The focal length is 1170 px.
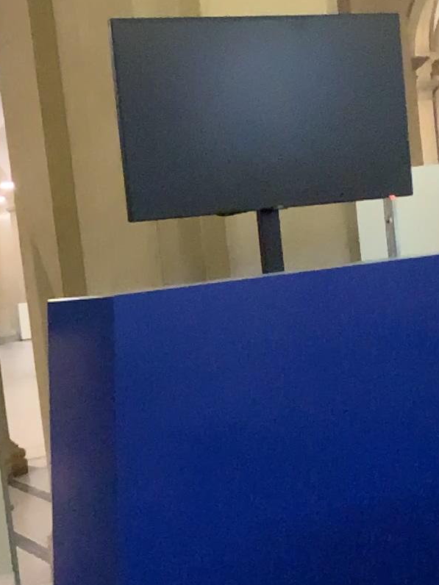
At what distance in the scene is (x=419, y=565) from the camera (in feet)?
10.7

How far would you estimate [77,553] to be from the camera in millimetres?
2987

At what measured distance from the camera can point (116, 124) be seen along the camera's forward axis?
10.6ft

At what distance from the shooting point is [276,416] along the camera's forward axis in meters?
3.05

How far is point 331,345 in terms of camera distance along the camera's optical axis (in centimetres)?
314

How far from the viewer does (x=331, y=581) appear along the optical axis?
3.11m

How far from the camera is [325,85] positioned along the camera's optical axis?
342cm

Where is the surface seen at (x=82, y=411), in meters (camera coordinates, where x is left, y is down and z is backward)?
(0.35, 0.30, -2.97)

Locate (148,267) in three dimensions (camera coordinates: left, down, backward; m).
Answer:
(0.27, -0.09, -4.43)

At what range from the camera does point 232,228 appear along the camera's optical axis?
13.6 ft

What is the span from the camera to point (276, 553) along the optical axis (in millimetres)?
3036

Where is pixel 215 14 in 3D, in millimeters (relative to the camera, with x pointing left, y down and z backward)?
(17, -1020, -4373)
